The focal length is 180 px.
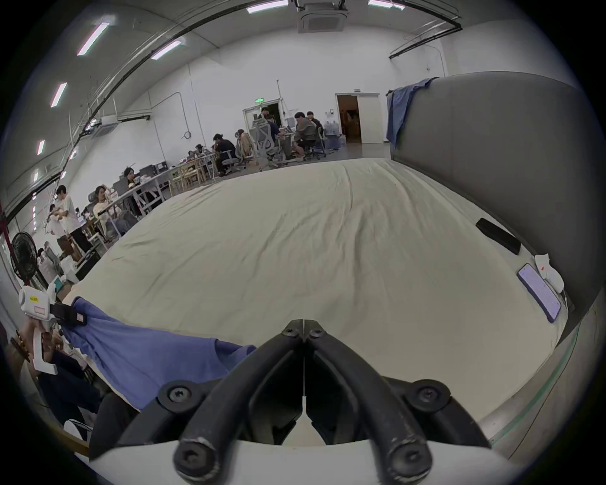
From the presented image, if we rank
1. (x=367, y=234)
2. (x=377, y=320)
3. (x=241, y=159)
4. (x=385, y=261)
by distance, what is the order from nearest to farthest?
(x=377, y=320) → (x=385, y=261) → (x=367, y=234) → (x=241, y=159)

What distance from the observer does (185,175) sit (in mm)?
4347

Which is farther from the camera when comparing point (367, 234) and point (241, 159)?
point (241, 159)

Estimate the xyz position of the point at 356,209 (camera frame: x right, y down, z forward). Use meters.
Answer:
(0.168, -0.102, 0.537)

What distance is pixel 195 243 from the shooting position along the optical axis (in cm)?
53.2

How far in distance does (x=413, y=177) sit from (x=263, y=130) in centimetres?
347.1

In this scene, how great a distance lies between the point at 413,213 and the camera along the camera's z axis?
1.546 feet

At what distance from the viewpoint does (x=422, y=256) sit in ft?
1.07

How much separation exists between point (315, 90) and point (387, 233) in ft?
23.28

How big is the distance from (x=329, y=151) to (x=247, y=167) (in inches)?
96.49

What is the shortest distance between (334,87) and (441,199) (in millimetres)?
6963

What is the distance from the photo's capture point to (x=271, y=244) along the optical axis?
1.494 feet

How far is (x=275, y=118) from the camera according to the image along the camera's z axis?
18.377ft

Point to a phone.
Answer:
[539,294]

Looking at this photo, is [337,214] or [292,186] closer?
[337,214]

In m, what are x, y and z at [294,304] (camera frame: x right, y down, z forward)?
(-0.014, 0.105, 0.296)

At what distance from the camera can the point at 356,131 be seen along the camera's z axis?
5.96 meters

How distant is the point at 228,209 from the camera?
72.4 cm
